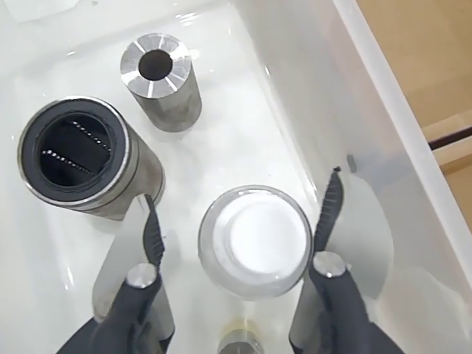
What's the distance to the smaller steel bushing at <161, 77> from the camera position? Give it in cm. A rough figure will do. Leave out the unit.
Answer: 17
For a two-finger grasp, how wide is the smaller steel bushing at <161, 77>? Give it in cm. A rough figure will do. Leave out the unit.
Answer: 4
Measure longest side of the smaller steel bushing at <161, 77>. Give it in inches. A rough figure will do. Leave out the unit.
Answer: 2
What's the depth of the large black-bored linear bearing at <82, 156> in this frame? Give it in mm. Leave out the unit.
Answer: 172
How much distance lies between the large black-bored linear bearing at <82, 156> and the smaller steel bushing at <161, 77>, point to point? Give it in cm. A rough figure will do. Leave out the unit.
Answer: 6
